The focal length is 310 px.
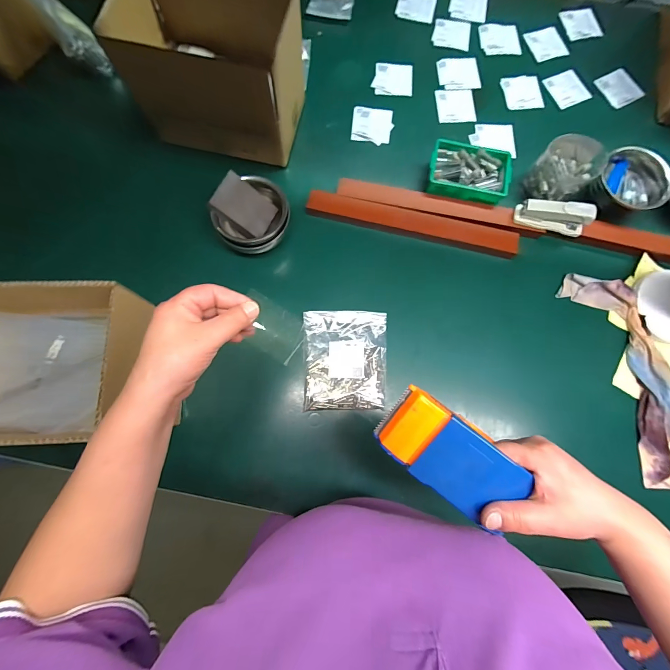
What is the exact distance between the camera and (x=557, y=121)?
2.237 ft

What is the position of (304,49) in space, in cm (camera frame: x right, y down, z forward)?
(-6.5, -61.5, 67.5)

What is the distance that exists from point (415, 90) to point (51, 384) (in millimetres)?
857

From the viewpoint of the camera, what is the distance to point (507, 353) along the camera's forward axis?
1.954ft

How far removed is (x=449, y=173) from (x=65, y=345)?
68.7 centimetres

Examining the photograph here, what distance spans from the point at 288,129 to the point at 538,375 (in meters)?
0.652

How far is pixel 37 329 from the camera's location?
44.2cm

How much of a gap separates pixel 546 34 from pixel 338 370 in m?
0.906

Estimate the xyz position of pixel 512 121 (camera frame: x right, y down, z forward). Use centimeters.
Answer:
(38.4, -46.1, 67.7)

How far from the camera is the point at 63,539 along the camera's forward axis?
221 mm

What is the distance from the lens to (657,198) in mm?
582

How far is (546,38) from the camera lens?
27.98 inches

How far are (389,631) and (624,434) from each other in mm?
591

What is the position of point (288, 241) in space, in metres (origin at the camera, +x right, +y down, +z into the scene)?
(-0.090, -0.181, 0.604)

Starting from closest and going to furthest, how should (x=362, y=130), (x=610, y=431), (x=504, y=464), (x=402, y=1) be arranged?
(x=504, y=464) → (x=610, y=431) → (x=362, y=130) → (x=402, y=1)

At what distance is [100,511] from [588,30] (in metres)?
1.229

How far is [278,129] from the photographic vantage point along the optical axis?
54.8 cm

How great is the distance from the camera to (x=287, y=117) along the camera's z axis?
1.825 feet

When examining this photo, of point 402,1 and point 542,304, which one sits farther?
point 402,1

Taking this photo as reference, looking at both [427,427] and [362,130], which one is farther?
[362,130]

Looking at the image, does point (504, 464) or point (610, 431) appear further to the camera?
point (610, 431)

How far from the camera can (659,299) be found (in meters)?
0.588

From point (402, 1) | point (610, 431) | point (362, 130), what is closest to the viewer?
point (610, 431)
